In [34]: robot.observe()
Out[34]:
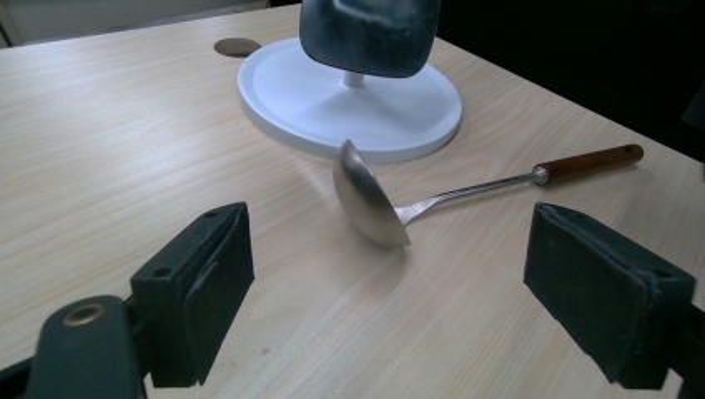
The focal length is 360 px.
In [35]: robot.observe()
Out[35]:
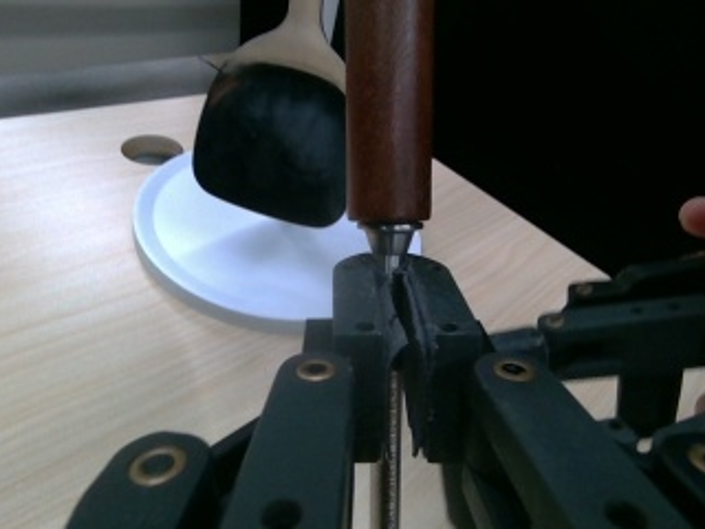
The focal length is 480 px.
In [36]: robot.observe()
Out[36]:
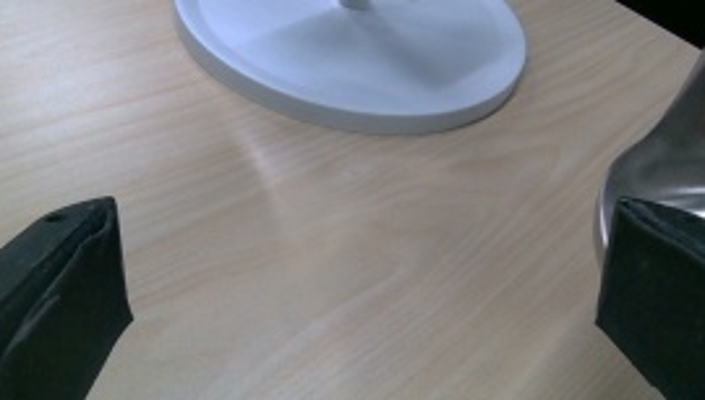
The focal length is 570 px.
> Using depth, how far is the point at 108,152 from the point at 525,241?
It comes to 0.181 m.
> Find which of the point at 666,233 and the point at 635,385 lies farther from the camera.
My answer is the point at 635,385.
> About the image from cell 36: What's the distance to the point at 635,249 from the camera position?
It's roughly 0.091 m from the lens.
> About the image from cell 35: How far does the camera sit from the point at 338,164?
The depth is 0.257 m.
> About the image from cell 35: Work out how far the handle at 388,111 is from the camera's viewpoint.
0.099 m from the camera.
